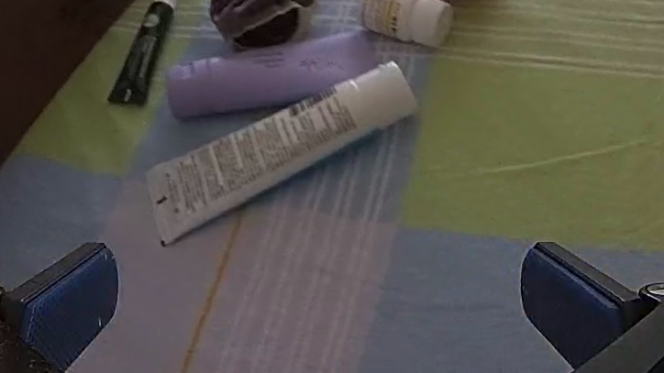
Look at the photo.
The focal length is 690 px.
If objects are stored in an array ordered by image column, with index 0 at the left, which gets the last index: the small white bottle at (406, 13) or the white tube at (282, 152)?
the small white bottle
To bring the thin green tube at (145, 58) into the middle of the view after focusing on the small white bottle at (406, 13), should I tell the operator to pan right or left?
left
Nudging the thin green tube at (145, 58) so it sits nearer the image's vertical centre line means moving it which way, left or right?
right
